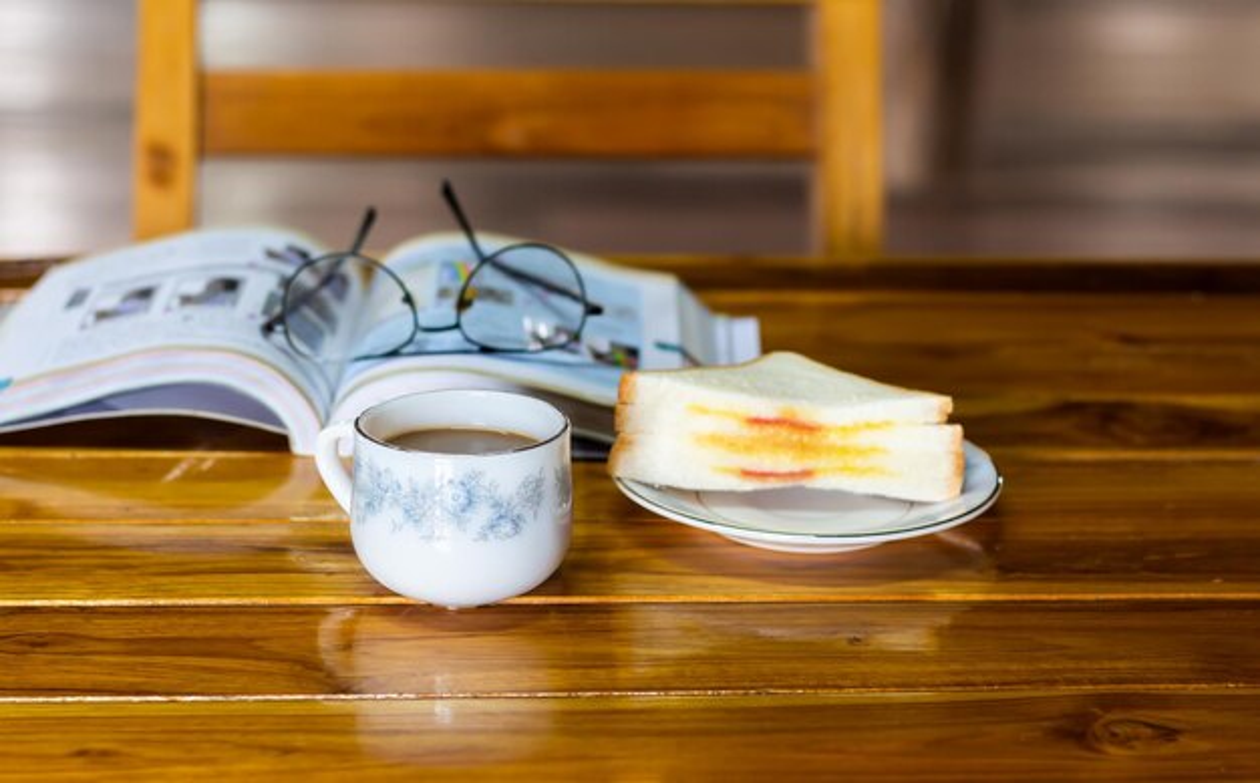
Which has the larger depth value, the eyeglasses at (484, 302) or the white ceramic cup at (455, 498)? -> the eyeglasses
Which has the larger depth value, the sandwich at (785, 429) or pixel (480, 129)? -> pixel (480, 129)
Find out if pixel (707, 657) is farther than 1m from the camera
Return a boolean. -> false
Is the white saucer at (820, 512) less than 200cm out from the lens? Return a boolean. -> true
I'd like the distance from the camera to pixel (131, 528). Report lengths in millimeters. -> 785mm
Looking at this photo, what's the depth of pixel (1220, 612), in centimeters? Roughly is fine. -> 73cm
